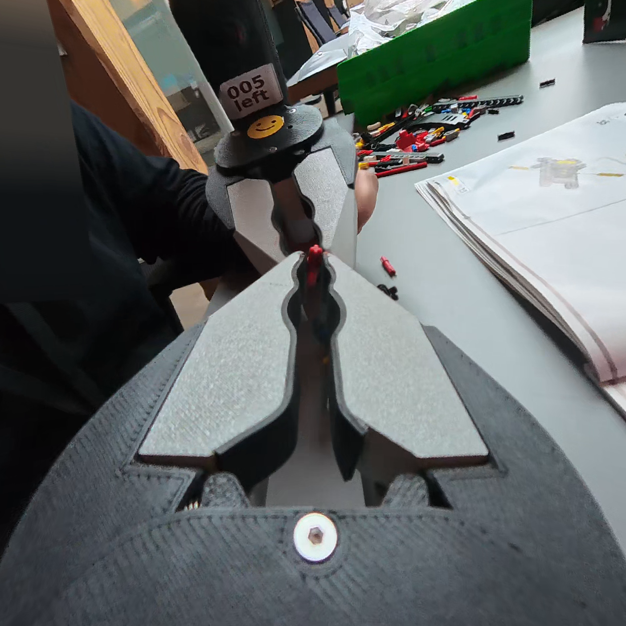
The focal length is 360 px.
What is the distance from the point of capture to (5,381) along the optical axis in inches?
9.08

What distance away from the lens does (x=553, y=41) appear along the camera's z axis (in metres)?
0.529

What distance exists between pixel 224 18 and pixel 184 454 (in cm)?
20.8

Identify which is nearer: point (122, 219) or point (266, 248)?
point (266, 248)

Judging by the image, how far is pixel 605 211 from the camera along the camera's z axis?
225mm

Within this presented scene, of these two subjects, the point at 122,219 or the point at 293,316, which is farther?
the point at 122,219

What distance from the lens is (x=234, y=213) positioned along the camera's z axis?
7.65 inches

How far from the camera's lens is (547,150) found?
0.310 metres

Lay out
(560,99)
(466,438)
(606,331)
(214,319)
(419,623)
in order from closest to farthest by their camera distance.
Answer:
1. (419,623)
2. (466,438)
3. (214,319)
4. (606,331)
5. (560,99)

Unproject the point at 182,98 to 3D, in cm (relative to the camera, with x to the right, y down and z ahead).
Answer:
(-156.7, -259.8, 415.5)

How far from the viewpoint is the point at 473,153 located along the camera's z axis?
0.367 m

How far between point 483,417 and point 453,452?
1.1 centimetres

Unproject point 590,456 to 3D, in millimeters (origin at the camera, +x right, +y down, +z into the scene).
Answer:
(108, 55, 144)

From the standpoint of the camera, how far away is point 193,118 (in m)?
4.346

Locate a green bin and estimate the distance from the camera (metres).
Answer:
[436,71], 0.531 metres

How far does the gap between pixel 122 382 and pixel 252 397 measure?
286 mm

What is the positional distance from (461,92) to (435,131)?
15.8 cm

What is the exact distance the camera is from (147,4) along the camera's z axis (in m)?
3.631
